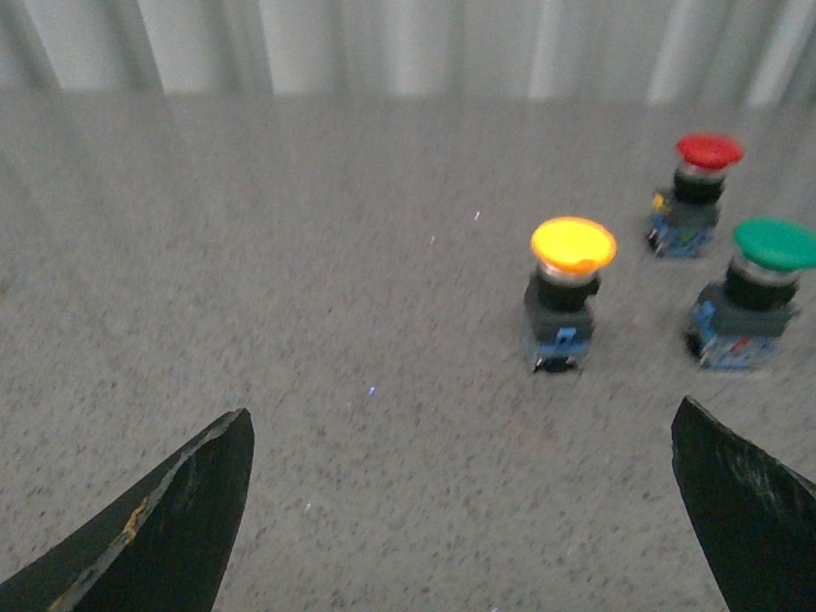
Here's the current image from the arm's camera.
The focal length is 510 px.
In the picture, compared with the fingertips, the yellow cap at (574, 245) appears higher.
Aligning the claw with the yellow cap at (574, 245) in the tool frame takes 6.8 cm right and 2.1 cm down.
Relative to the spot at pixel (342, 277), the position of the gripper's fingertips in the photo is lower.
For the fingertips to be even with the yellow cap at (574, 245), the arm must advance 14.1 cm.
